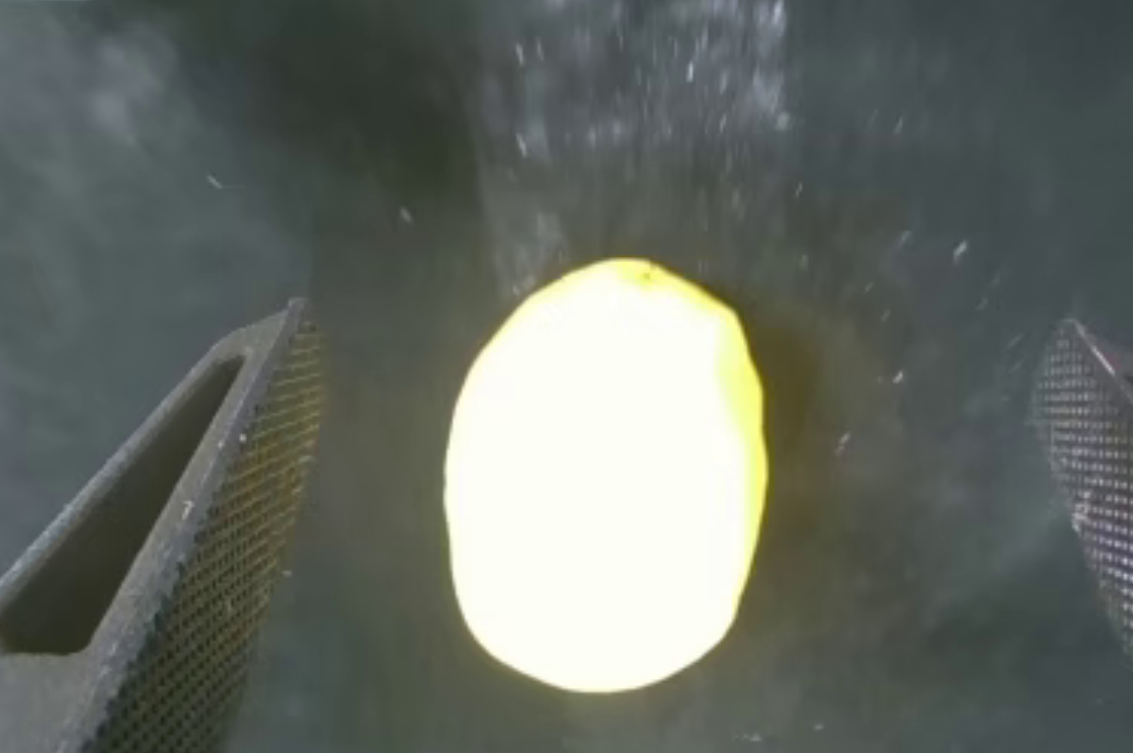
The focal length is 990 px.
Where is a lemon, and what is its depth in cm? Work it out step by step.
Position in the image: (605, 444)
Opposite edges: (575, 687), (636, 263)
Apparent span = sqrt((636 - 575)**2 + (687 - 263)**2) = 428 px
Physical span ~ 7.7 cm
Distance from the camera = focal length * physical span / apparent span = 990 * 7.7 / 428 = 17.8 cm
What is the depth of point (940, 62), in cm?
18.1
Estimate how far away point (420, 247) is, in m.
0.20
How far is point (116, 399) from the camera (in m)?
0.22
